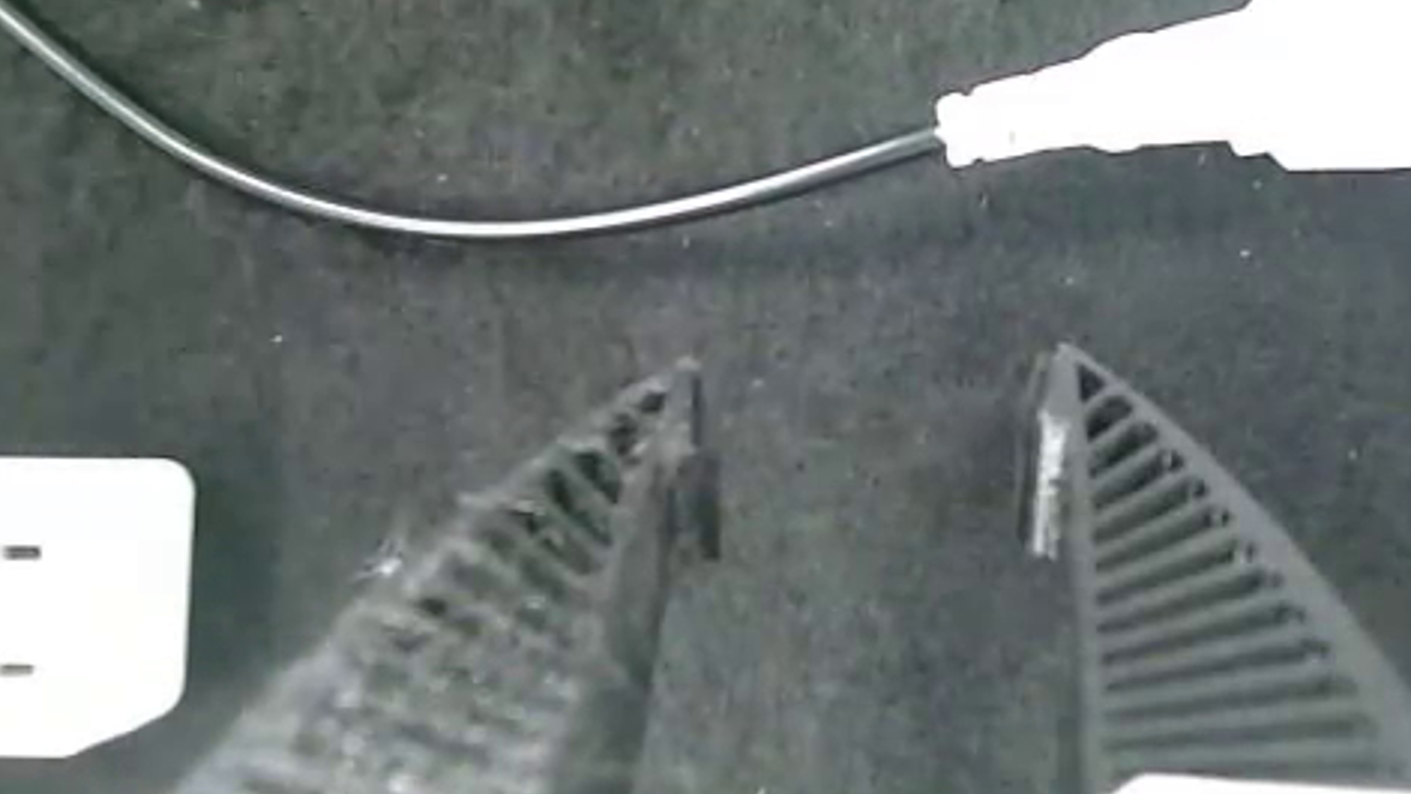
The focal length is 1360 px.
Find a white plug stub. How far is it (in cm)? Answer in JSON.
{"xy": [40, 567], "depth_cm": 15.1}
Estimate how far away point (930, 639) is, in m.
0.153
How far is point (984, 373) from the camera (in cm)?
15.6
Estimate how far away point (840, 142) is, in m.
0.160
